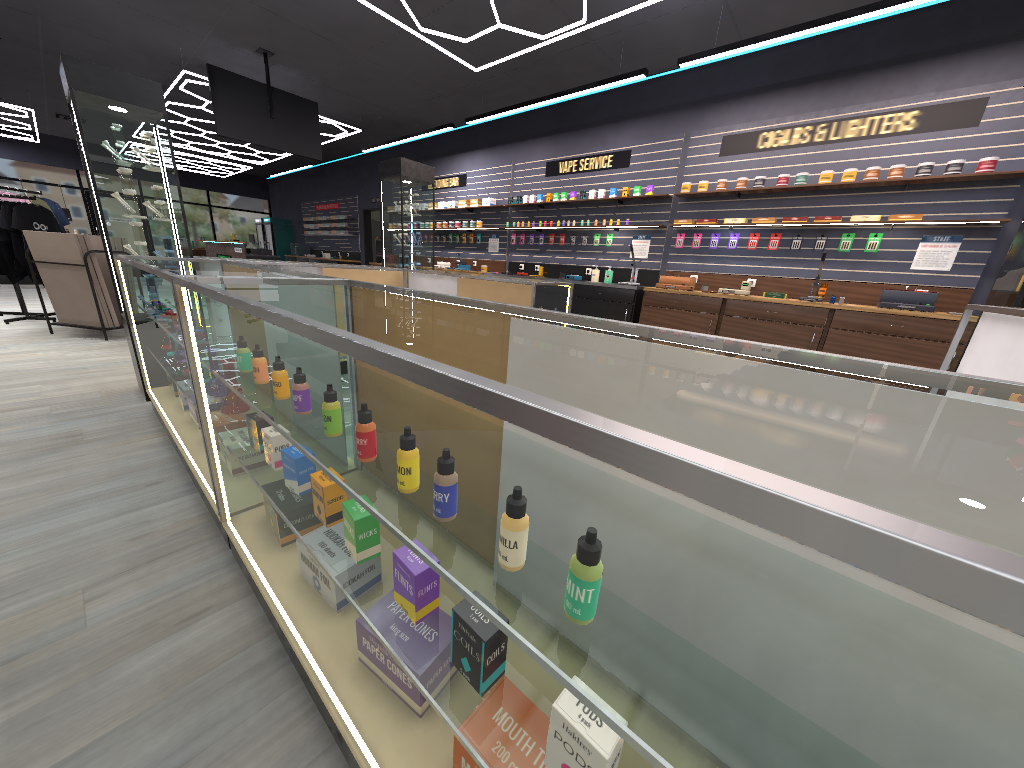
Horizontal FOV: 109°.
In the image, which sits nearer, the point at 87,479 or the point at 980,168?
the point at 87,479

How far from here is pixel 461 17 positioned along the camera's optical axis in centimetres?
355.8

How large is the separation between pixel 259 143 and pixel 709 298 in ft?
18.78

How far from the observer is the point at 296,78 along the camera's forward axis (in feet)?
16.59

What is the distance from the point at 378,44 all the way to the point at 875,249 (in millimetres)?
5502

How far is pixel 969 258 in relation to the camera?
9.989 feet

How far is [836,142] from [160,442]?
18.742 feet

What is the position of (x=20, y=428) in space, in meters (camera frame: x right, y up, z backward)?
(-2.662, -0.241, -1.989)

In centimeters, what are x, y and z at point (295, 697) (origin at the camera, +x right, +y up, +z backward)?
(-51.8, -75.0, -87.8)

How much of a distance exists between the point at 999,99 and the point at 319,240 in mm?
12244

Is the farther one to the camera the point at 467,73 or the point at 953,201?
the point at 467,73

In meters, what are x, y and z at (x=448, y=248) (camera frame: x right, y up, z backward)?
(-1.230, 2.625, -7.114)

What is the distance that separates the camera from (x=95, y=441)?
75.42 inches

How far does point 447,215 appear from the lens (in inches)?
274.11

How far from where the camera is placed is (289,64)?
4692 millimetres

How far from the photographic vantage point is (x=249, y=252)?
7813 millimetres

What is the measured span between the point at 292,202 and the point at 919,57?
13398mm

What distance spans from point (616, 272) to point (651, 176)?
117.9 centimetres

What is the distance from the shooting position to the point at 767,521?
0.533ft

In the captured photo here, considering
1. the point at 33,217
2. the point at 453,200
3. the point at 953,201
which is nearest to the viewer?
the point at 953,201

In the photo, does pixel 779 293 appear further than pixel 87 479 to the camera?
Yes

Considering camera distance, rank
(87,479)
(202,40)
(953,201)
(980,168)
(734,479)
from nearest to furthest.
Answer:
1. (734,479)
2. (87,479)
3. (980,168)
4. (953,201)
5. (202,40)

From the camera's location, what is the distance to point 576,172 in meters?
5.13
